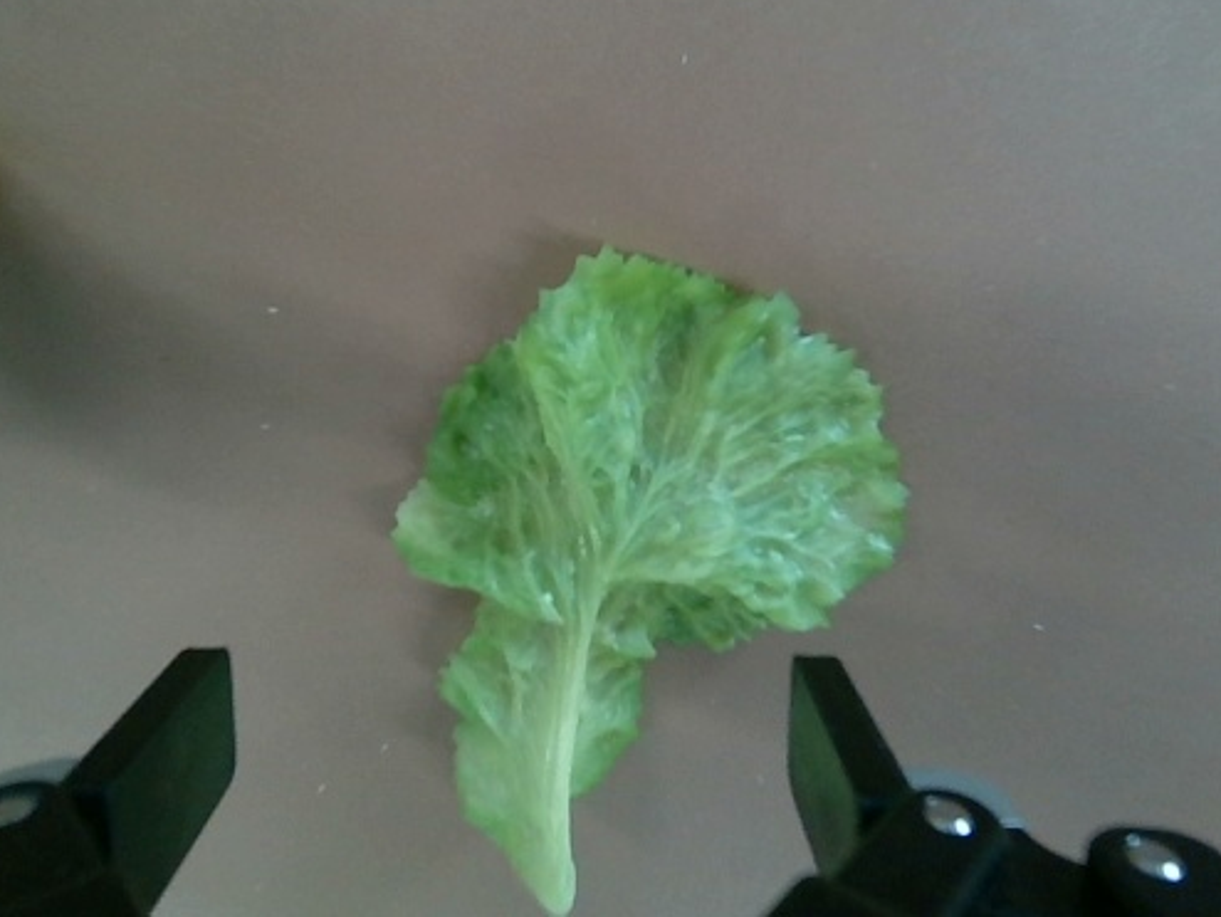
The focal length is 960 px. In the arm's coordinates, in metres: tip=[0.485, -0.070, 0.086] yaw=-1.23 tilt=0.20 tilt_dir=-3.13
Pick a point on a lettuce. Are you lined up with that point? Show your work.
Lettuce: pixel (661, 465)
Spot straight below the gripper: (553, 486)
Gap right in the picture ≈ 0.025 m
Gap up in the picture ≈ 0.006 m
Picture right, in the arm's axes = (cos(yaw), sin(yaw)) = (cos(-1.23), sin(-1.23)) = (0.334, -0.942)
Picture up, in the arm's axes = (-sin(yaw), cos(yaw)) = (0.942, 0.334)
Move = gap right × picture right + gap up × picture up = 0.025 × (0.334, -0.942) + 0.006 × (0.942, 0.334) = (0.014, -0.022) m
Goal = tip + move = (0.485, -0.070) + (0.014, -0.022) = (0.499, -0.092) m
Distance to move = √(0.014² + (-0.022)²) = 0.026 m
Lined up (within 0.02 m)? 0.026 ≥ 0.02, so no
